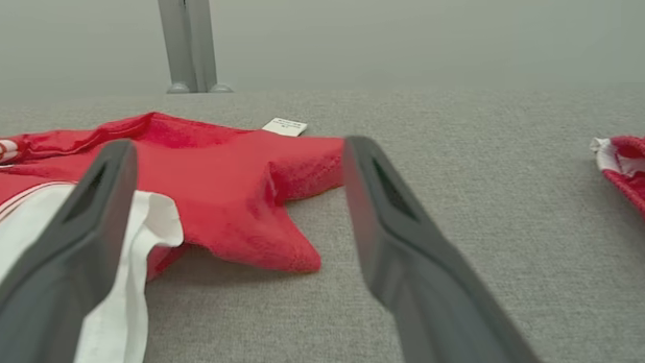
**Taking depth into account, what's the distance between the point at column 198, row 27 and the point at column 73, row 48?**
about 21 centimeters

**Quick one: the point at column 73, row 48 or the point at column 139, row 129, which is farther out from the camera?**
the point at column 73, row 48

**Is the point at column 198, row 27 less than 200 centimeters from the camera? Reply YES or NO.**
YES

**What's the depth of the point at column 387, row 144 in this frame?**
about 39 centimeters

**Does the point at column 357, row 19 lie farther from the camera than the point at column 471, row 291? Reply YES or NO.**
YES

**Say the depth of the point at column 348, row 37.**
about 75 centimeters

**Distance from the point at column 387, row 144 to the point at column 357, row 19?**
about 40 centimeters

